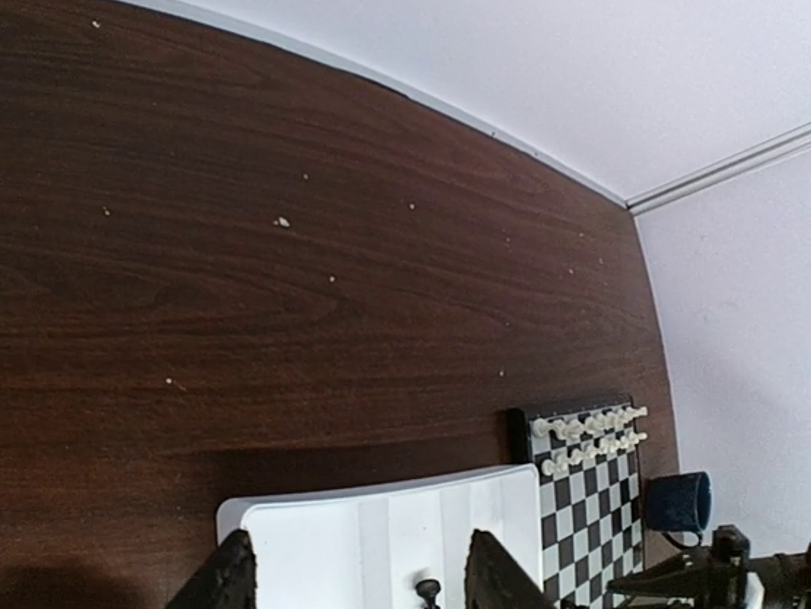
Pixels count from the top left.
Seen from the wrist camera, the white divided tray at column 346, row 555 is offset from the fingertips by 1.0 cm left.
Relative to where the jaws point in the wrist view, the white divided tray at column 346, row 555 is 19.7 cm down.
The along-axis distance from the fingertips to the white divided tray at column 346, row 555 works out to 14.3 cm.
